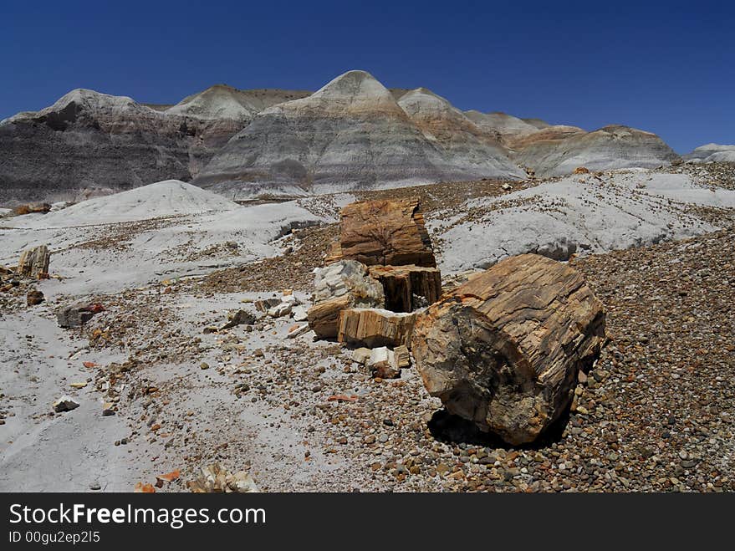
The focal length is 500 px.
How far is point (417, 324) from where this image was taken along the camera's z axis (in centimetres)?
514

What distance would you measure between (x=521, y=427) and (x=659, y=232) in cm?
1180

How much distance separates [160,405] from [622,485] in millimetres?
5215

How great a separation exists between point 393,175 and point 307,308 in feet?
172

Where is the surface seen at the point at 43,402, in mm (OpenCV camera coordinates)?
(-4591, 1803, 7036)

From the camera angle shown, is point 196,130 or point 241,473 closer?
point 241,473

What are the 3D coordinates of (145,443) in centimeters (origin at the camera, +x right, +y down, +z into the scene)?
(-255, 193, 570)

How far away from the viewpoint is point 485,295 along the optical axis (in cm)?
458

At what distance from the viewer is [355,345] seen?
7.09 meters

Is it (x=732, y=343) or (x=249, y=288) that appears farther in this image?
(x=249, y=288)

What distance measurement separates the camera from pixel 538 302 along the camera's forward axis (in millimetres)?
4756

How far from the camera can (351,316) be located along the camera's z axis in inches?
278

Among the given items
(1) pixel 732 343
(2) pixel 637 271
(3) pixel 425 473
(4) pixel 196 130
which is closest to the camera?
(3) pixel 425 473

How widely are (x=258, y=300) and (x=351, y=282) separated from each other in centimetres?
273

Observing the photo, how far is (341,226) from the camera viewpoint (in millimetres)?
10344

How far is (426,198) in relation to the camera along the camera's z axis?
75.8 feet

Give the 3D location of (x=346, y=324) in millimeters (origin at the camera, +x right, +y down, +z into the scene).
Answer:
(-299, 707, 7106)

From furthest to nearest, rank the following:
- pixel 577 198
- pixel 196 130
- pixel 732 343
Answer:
pixel 196 130 > pixel 577 198 > pixel 732 343

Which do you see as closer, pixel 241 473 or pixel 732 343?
pixel 241 473

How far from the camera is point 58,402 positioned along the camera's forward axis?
682 cm

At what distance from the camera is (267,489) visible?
4380mm

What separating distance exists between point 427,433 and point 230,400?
99.3 inches

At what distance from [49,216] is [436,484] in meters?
34.6
